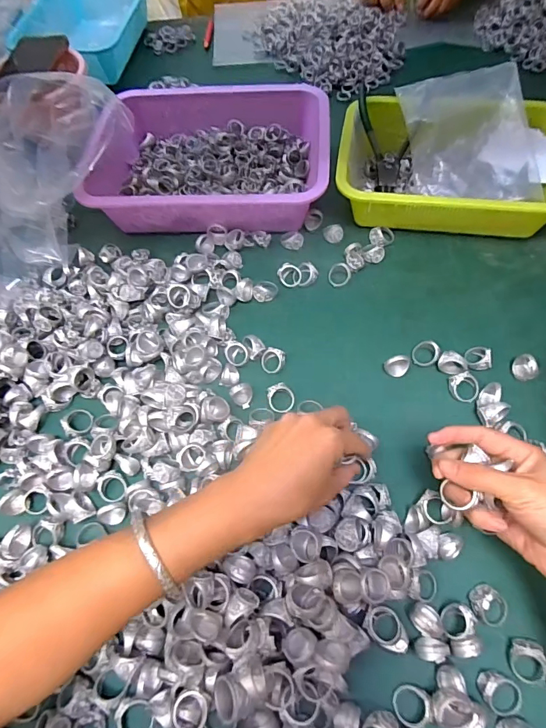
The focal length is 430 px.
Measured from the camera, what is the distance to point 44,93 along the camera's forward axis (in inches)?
18.29

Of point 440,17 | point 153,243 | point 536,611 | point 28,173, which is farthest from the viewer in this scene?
point 440,17

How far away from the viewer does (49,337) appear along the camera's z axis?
1.547ft

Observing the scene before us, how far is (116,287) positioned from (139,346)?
93 millimetres

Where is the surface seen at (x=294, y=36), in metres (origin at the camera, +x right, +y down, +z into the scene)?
(0.037, -0.551, 0.726)

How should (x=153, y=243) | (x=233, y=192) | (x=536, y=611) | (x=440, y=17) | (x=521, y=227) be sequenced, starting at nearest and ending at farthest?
(x=536, y=611)
(x=521, y=227)
(x=233, y=192)
(x=153, y=243)
(x=440, y=17)

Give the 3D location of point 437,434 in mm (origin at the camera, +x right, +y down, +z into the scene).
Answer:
(124, 53, 324)

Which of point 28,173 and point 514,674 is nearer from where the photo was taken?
point 514,674

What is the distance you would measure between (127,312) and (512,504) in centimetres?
41.7

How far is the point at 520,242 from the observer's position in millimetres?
513

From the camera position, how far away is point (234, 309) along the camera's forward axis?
500mm

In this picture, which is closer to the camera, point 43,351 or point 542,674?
point 542,674

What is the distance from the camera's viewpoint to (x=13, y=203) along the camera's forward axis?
1.482 feet

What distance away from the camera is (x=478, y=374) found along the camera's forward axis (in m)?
0.440

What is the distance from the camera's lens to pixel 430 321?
489 mm

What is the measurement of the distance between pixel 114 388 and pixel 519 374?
0.417 metres

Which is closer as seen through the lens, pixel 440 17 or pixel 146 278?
pixel 146 278

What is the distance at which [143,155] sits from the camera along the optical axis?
609 mm

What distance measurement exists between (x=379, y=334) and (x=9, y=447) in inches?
15.71

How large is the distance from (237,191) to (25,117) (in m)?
0.239

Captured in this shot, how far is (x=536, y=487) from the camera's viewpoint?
0.936 ft

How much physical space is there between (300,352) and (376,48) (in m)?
0.571

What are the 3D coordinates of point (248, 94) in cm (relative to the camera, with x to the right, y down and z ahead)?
(-3.5, -37.9, 60.6)
